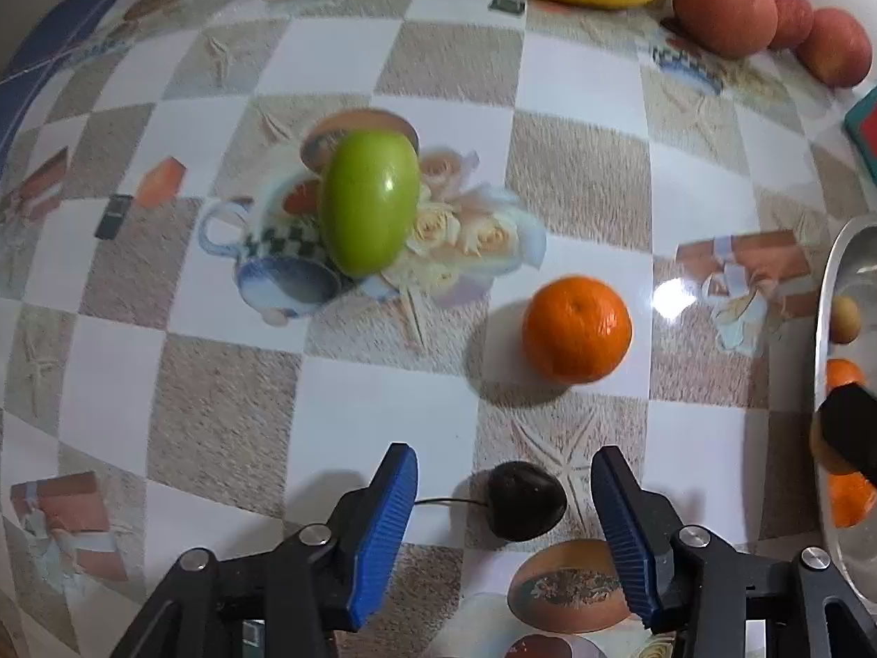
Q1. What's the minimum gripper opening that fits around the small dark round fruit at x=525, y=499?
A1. roughly 0.025 m

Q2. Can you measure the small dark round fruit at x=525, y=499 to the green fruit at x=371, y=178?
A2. roughly 0.114 m

